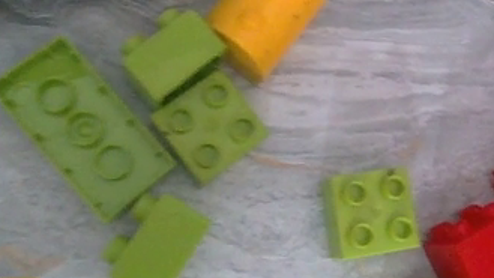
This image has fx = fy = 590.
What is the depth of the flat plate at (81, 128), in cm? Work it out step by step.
Real size ≈ 3.2 cm
Opposite edges: (47, 157), (118, 96)
Size in pixels = √((118 - 47)² + (157 - 96)²) = 94 px
Distance from the camera = focal length × real size / size in pixels = 590 × 3.2 / 94 = 20.1 cm
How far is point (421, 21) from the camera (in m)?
0.27
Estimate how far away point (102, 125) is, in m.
0.21
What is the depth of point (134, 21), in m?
0.24
